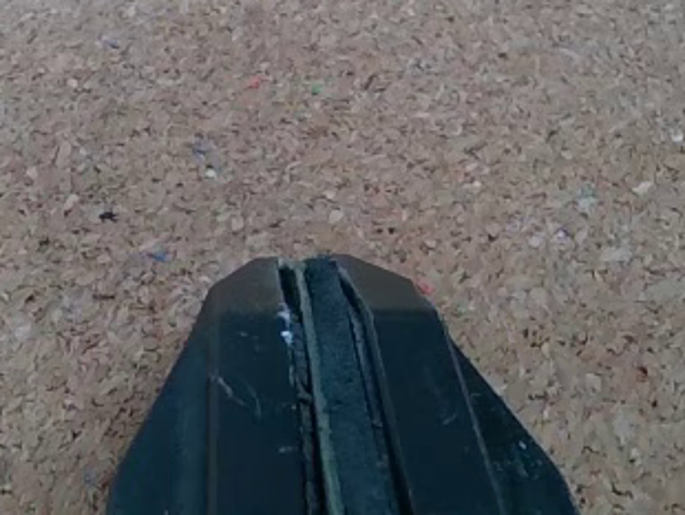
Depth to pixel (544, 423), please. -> Approximately 10.3 centimeters
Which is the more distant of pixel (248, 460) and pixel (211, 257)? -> Pixel (211, 257)
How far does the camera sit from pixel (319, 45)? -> Approximately 14.1 centimeters
